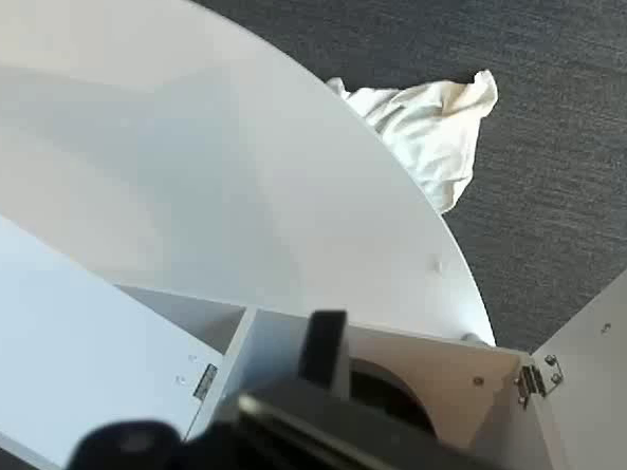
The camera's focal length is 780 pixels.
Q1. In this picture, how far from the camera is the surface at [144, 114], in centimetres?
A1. 74.1 centimetres

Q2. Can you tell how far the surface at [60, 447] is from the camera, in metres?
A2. 0.432 metres

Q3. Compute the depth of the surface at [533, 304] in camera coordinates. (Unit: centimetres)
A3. 166.7 centimetres

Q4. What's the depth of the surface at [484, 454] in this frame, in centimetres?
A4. 72.6 centimetres

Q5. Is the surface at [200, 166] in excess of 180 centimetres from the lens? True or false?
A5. false

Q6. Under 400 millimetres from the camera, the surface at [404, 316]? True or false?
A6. false

